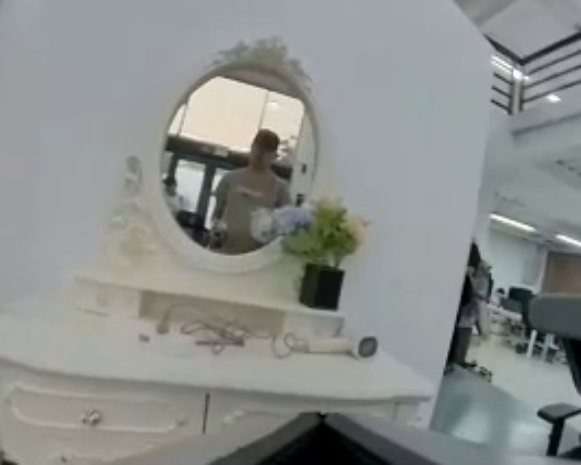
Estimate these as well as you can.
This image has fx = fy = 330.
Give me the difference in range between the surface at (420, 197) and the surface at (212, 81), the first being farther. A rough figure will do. 17 cm, approximately.
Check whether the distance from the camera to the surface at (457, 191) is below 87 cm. no
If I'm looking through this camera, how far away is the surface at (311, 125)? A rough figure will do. About 106 cm from the camera.
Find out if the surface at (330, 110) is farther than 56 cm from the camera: yes
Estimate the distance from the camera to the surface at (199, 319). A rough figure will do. I'd estimate 88 cm.
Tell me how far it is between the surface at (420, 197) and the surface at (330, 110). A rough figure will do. They're about 46 cm apart.
